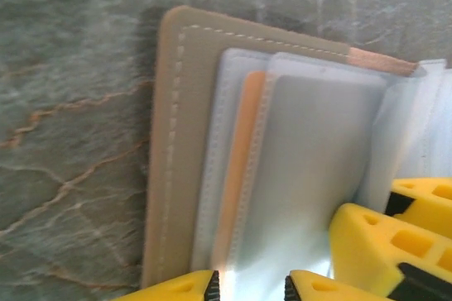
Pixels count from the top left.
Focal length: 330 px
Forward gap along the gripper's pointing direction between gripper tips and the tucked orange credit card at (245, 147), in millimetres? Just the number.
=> 9
